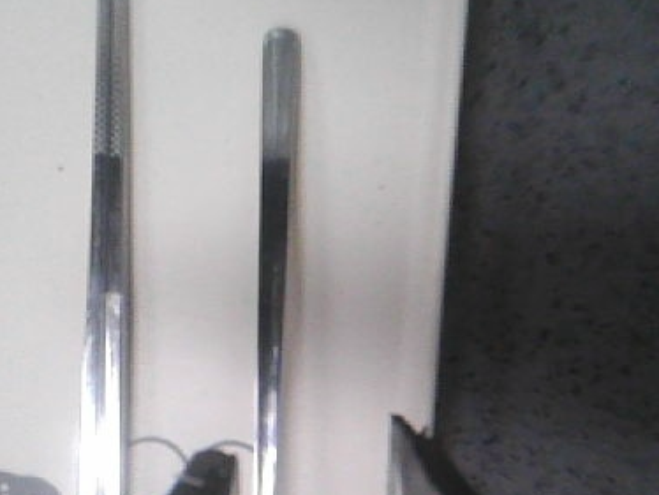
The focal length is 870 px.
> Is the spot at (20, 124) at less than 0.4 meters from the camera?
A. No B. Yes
B
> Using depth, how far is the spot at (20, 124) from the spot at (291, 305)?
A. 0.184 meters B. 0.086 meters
B
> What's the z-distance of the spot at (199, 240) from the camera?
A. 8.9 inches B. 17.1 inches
A
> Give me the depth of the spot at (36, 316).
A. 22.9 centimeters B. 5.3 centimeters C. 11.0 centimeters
A
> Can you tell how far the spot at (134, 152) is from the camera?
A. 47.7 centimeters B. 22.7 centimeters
B
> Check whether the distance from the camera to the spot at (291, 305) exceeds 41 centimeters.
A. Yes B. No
B
